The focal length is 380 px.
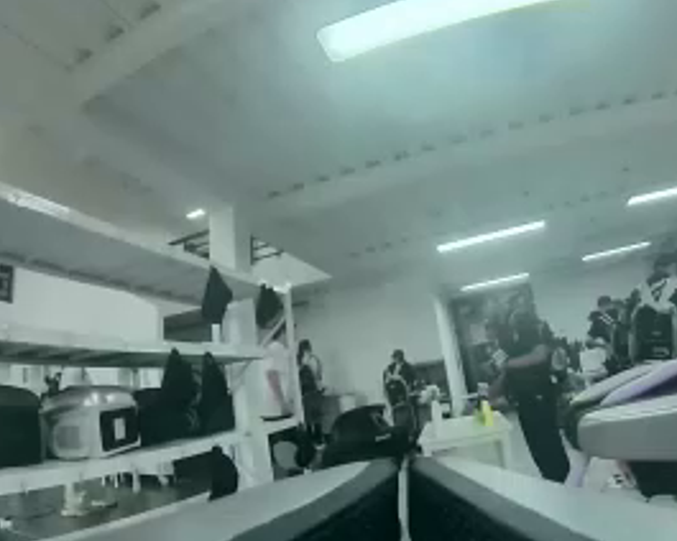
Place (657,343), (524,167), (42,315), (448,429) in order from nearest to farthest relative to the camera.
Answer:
1. (657,343)
2. (448,429)
3. (524,167)
4. (42,315)

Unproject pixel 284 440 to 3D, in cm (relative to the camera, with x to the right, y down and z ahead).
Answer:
(-46.8, 140.8, 305.9)

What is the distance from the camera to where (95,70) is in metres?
1.679

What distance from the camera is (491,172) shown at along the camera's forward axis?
3299 mm

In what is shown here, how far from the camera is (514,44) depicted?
6.304 feet

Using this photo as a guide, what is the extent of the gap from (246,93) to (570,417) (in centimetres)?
240.7

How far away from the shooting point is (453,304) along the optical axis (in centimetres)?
545.9

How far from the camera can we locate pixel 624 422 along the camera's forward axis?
149mm

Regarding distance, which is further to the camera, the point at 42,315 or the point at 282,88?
the point at 42,315

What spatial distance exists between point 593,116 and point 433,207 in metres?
1.831

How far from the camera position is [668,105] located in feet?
7.660

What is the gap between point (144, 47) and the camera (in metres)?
1.550

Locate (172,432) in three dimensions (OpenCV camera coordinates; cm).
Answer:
(-76.3, 72.4, 162.7)

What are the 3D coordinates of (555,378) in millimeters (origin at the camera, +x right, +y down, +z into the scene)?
(1332, 679, 2101)

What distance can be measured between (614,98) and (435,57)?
5.137 feet

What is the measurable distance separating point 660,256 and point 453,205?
12.745ft

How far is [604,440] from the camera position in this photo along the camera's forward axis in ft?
0.506

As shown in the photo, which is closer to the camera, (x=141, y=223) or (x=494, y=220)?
(x=494, y=220)

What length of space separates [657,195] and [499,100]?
8.415ft

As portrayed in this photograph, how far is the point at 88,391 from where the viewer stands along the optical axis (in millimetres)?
1285

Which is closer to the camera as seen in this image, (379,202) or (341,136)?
(341,136)

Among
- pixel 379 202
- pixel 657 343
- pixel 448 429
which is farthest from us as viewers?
pixel 379 202

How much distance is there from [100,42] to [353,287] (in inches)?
178.20
